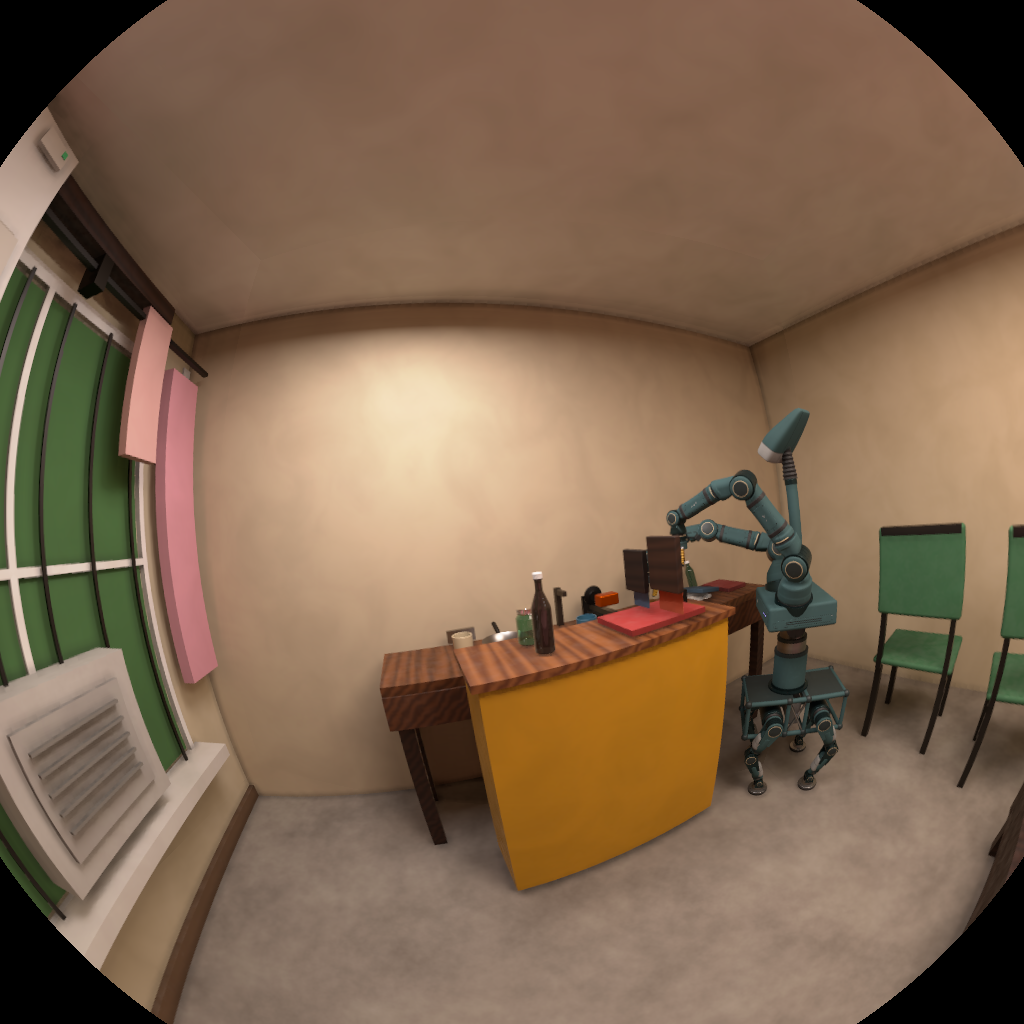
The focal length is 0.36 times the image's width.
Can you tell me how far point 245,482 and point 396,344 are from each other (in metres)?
1.016

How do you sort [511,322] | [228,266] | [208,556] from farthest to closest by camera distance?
[511,322] > [208,556] > [228,266]

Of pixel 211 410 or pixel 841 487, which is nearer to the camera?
pixel 211 410

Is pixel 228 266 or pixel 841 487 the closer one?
pixel 228 266

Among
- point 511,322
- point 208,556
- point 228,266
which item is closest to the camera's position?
point 228,266

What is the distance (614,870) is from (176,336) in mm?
3082

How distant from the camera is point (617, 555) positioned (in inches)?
77.84

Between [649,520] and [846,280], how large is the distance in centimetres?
209.8

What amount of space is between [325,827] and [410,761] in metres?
0.778

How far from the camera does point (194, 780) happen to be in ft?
2.476

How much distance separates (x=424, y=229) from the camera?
1185mm

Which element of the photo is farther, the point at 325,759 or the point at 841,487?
the point at 841,487

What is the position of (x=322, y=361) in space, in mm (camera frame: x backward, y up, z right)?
(-1589, 751, -946)

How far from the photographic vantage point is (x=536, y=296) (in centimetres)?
182.5

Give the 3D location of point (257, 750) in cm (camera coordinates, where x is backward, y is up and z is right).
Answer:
(-135.4, -125.9, -134.4)

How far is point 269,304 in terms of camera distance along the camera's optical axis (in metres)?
1.392

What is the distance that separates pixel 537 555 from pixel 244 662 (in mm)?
1598

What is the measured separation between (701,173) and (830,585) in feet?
8.916

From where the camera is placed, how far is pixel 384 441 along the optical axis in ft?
5.463

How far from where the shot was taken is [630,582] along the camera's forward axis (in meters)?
1.267

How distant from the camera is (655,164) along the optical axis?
2.819 feet

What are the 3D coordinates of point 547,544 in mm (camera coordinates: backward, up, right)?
(-1865, -164, 179)

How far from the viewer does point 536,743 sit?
0.916m
